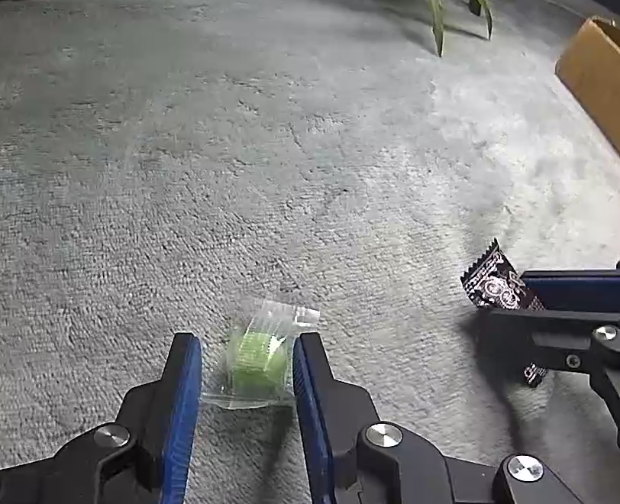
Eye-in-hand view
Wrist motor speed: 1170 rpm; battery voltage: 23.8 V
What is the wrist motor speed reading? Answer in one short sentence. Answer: The wrist motor speed is 1170 rpm.
Which of the point at (552,149) and the packet @ (489,280) is the camera farther from? Answer: the point at (552,149)
From where this photo was taken, how far away is the point at (542,117)? A rough figure will do. Answer: ~284mm
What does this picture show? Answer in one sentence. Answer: Black gripper jaws with blue pads sit around a small green item in a clear wrapper on a grey textured surface, with another gripper at a dark printed wrapper on the right and parts of a brown cardboard item and green leaves at the top.
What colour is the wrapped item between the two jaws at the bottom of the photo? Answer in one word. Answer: Green
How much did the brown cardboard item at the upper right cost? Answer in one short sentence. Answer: The photo can't tell me what it cost.
